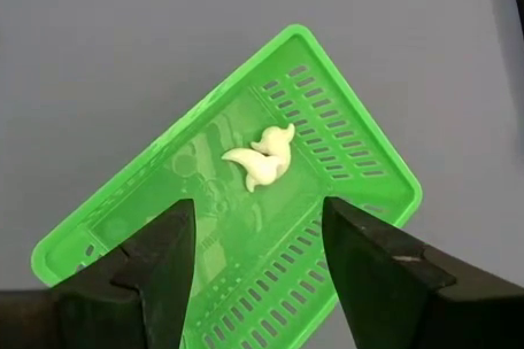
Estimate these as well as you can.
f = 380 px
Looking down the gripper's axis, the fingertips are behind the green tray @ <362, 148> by 3.4 in.
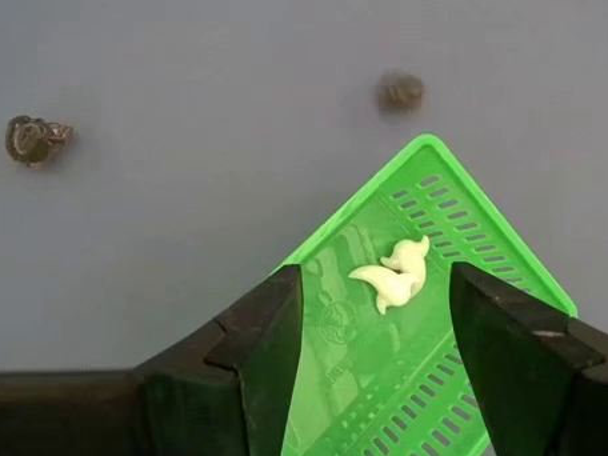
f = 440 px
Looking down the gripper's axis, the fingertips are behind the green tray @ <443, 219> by 3.9 in.
